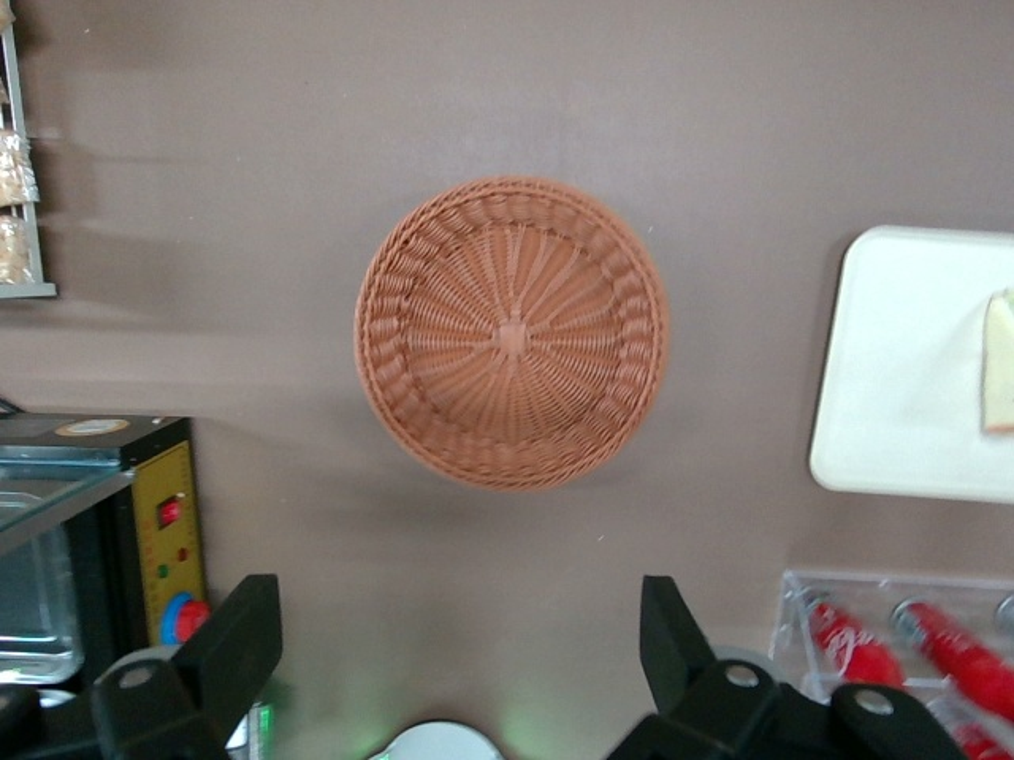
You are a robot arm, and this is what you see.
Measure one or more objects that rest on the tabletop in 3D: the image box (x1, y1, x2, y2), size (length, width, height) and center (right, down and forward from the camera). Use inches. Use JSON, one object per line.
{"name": "round wicker basket", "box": [355, 177, 667, 491], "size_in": [11.1, 11.1, 2.2], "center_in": [0.1, -1.7, 23.6]}

